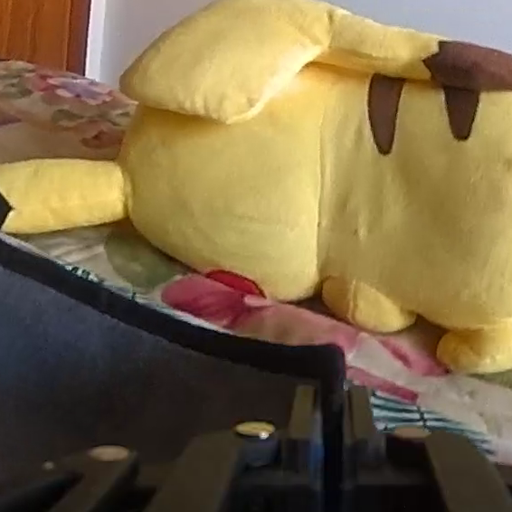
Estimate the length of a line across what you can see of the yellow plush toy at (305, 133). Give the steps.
Physical size ~ 21.1 cm
Opposite edges: (259, 284), (344, 11)
Size in pixels = sqrt((344 - 259)**2 + (284 - 11)**2) = 286 px
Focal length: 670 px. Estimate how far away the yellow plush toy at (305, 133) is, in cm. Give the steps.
Depth = focal length * physical size / size in pixels = 670 * 21.1 / 286 = 49.4 cm
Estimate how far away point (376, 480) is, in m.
0.09
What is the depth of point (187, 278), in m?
0.49
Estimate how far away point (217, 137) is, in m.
0.47
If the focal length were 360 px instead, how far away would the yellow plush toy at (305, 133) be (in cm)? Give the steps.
Depth = focal length * physical size / size in pixels = 360 * 21.1 / 286 = 26.6 cm
